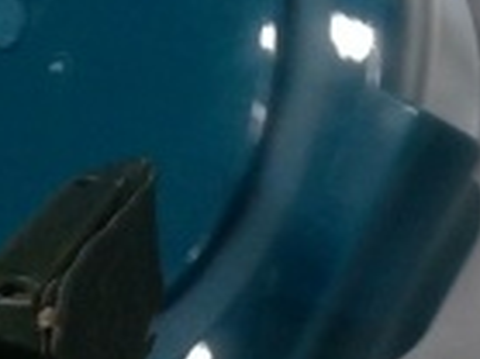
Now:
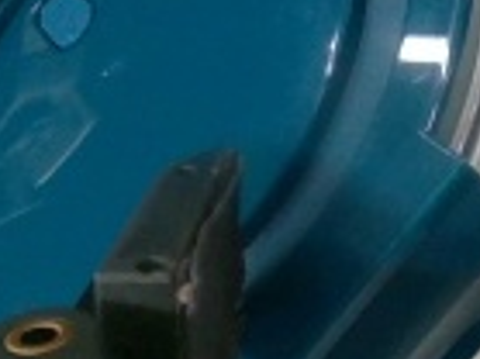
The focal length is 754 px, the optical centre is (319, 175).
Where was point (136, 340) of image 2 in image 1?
on the gripper
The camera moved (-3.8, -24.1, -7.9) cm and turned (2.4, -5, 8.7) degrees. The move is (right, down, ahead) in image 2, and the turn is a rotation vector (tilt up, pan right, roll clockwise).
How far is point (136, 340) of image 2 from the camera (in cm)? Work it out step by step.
In image 1: it moves with the camera, so can't triangulate
Depth ≈ 7.2 cm
